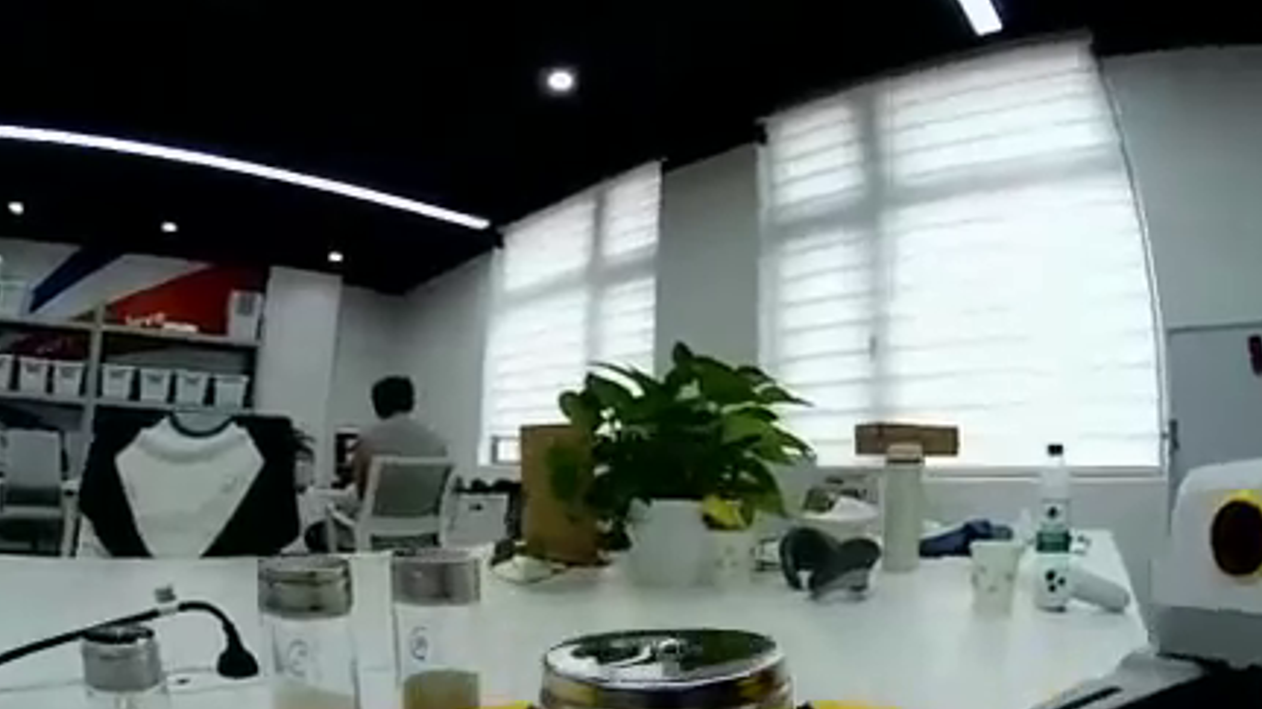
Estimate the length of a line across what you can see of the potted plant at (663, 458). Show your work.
True span ≈ 32.7 cm
Opposite edges: (598, 521), (757, 369)
Apparent span = sqrt((757 - 598)^2 + (521 - 369)^2) = 220 px
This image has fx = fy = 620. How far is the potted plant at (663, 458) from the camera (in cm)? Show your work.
Depth = focal length * true span / apparent span = 620 * 32.7 / 220 = 92.2 cm
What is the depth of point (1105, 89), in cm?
168.6
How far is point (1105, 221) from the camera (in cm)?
177.5
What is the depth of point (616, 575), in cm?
99.0
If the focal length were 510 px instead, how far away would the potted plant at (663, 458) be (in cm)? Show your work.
Depth = focal length * true span / apparent span = 510 * 32.7 / 220 = 75.8 cm
